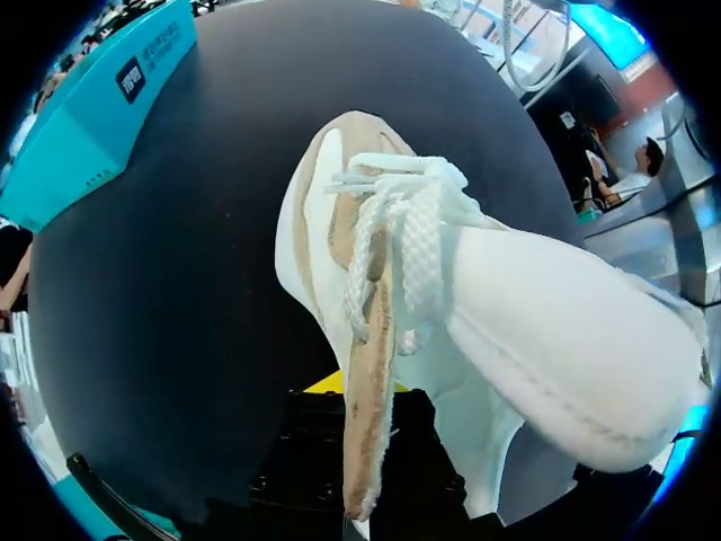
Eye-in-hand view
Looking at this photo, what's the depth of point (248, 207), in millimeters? Estimated at 174 mm.
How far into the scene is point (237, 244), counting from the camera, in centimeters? Its depth is about 16.8 cm.
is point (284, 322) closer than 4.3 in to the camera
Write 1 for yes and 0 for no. 0
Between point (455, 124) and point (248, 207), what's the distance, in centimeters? Best guess: 25.9 cm.
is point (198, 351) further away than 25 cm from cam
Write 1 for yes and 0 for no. 0
